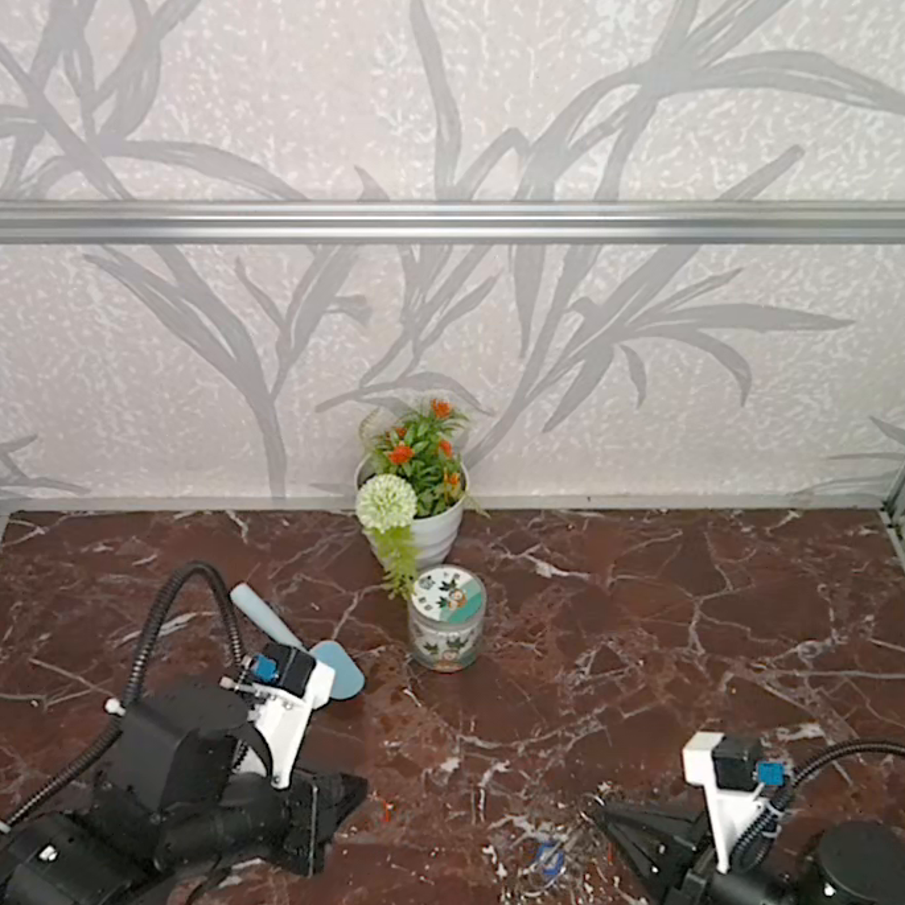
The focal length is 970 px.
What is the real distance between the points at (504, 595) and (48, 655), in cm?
52.8
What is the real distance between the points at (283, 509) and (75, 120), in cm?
50.7
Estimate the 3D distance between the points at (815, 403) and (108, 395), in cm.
85.2
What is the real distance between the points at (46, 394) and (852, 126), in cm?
90.6
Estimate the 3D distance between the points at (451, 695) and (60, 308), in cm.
60.4
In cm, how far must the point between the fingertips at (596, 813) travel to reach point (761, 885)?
13.2
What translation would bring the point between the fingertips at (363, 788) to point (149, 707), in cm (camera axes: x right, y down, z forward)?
-11.4, -8.3, -18.6
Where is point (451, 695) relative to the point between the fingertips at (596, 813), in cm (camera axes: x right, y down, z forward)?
-9.7, -5.8, 31.4
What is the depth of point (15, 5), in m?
0.839
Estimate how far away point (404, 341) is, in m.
1.108
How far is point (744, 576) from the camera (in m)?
1.174
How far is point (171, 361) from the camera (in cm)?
112.5
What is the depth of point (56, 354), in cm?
111.1
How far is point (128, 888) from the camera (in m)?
0.522
